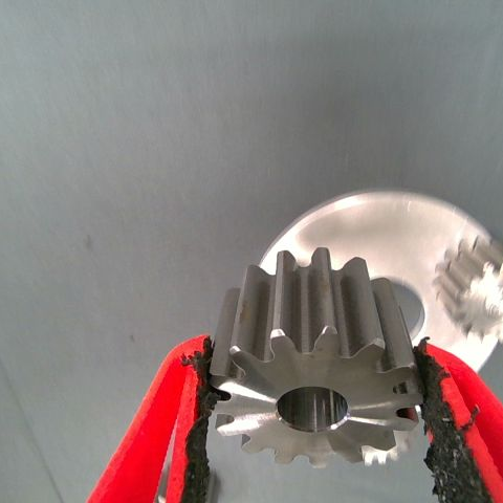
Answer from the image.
Input: How far does the camera sit from the larger gear, in cm?
Output: The camera is 8.2 centimetres from the larger gear.
Input: With the gripper opened to 2.8 centimetres, will the larger gear fit between the fingers?
Output: No.
